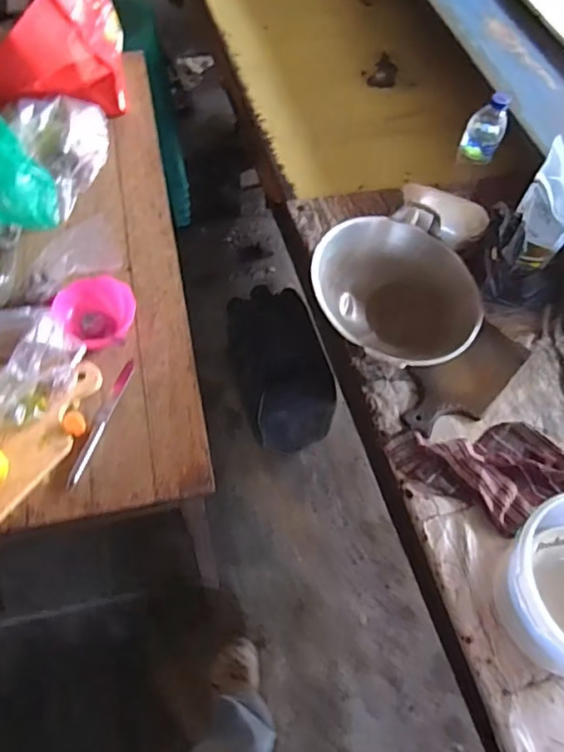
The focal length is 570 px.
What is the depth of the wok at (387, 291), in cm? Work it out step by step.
Edge pixels: (313, 290), (479, 290)
Real size across the view ≈ 27.4 cm
Size in the image = 479 - 313 = 166 px
Depth = focal length × real size / size in the image = 570 × 27.4 / 166 = 94.1 cm
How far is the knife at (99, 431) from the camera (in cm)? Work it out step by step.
Edge pixels: (131, 359), (68, 488)
Real size across the view ≈ 21.5 cm
Size in the image = √((131 - 68)² + (488 - 359)²) = 144 px
Depth = focal length × real size / size in the image = 570 × 21.5 / 144 = 85.1 cm
